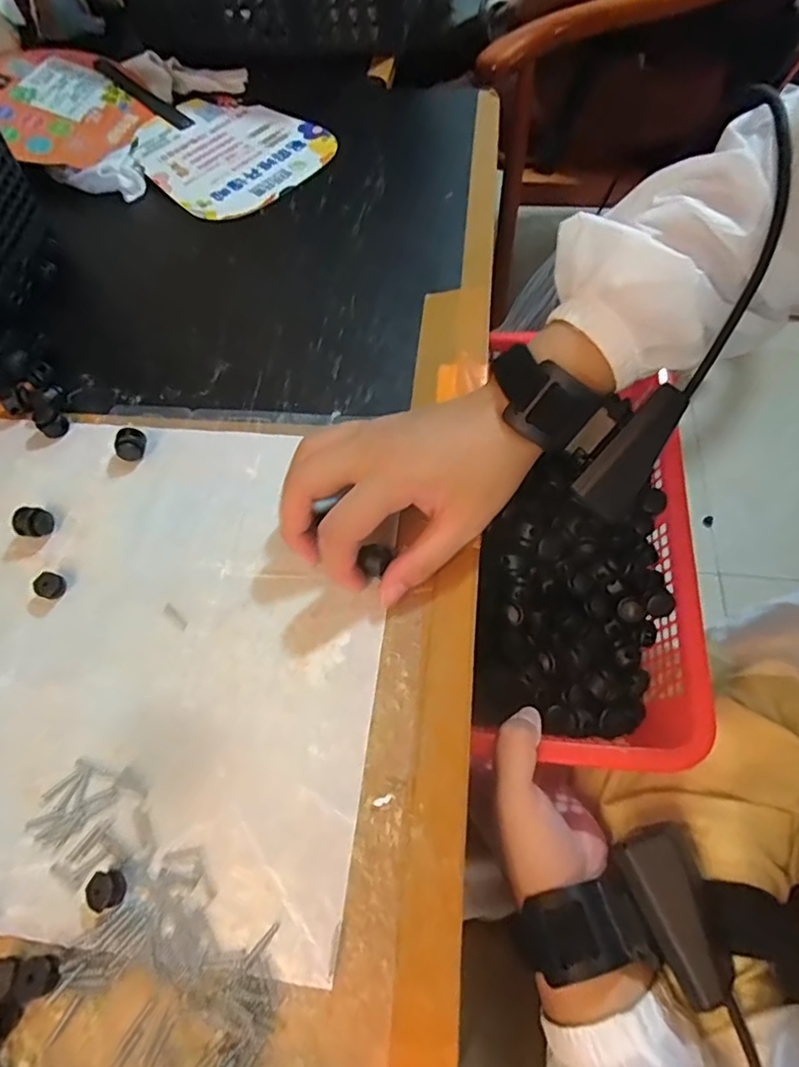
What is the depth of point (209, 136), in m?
0.494
